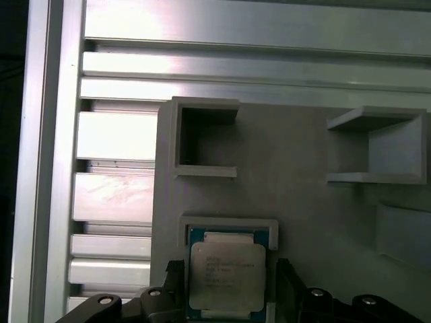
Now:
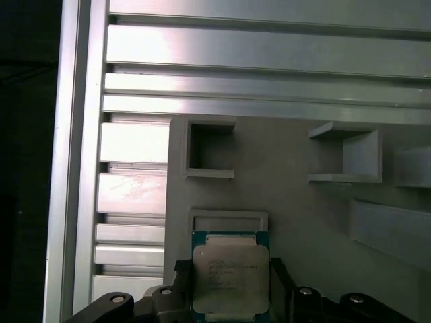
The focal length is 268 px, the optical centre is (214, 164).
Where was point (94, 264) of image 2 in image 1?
[69, 283]
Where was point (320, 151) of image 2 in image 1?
[341, 146]
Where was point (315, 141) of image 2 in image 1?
[334, 134]
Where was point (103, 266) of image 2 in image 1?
[79, 285]
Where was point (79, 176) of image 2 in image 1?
[52, 176]
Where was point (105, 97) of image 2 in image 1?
[83, 80]
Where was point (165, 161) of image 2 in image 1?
[154, 157]
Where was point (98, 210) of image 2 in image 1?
[74, 217]
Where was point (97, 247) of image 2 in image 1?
[72, 263]
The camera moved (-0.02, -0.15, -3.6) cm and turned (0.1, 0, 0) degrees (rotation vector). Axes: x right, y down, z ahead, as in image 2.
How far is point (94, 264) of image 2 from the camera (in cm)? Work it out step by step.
Same point in image 1: (69, 283)
Lens distortion: small
Corrected for the turn = (69, 283) rotated by (-0.1, 0, 0) degrees = (69, 284)
Shift in x = 69 − 94 = -25 px
Pixels from centre = 69 − 214 = -145 px
Depth = (focal length × move right − pixels from centre × move ahead) / shift = (268 × (-0.02) − (-145) × (-3.6)) / (-25) = (-5.36 − 522) / (-25) = -527.36 / (-25) = 21.1 cm
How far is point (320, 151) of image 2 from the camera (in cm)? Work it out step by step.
Same point in image 1: (341, 146)
Lens distortion: small
Corrected for the turn = (341, 146) rotated by (-0.1, 0, 0) degrees = (341, 146)
Shift in x = 341 − 320 = 21 px
Pixels from centre = 341 − 214 = 127 px
Depth = (focal length × move right − pixels from centre × move ahead) / shift = (268 × (-0.02) − 127 × (-3.6)) / 21 = (-5.36 − (-457.2)) / 21 = 451.84 / 21 = 21.5 cm
